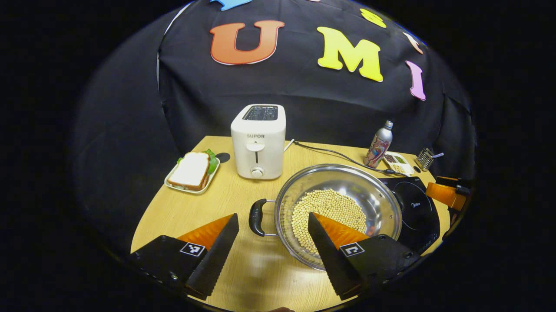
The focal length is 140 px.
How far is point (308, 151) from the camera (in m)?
0.452
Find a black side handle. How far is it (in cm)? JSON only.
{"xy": [255, 213], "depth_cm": 18.7}
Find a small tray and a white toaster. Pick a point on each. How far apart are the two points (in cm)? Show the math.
Small tray: pixel (200, 192), depth: about 26.3 cm
White toaster: pixel (257, 127), depth: about 25.3 cm
Gap across the image: about 20.1 cm
Depth gap = 26.3 - 25.3 = 1.0 cm
Distance = sqrt(gap across the image^2 + depth gap^2) = sqrt(20.1^2 + 1.0^2) = 20.1 cm
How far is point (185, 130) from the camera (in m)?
0.526
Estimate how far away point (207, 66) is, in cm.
40.3
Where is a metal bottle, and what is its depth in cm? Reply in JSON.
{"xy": [383, 137], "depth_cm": 32.3}
